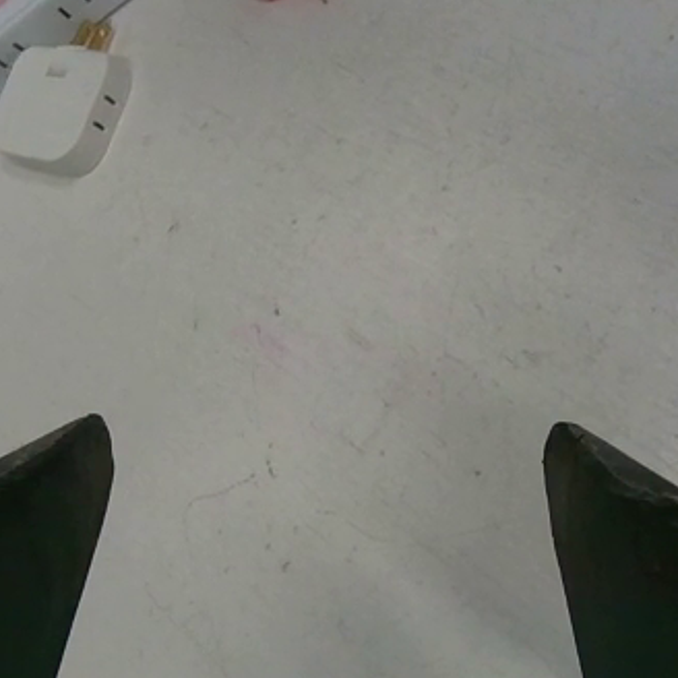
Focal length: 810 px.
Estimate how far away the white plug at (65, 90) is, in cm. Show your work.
Physical span ≈ 5.9 cm
Opposite edges: (40, 168), (80, 47)
Apparent span = sqrt((80 - 40)^2 + (168 - 47)^2) = 127 px
Depth = focal length * physical span / apparent span = 810 * 5.9 / 127 = 37.6 cm
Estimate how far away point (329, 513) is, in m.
0.265
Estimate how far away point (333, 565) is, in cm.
26.0
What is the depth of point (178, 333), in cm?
31.4
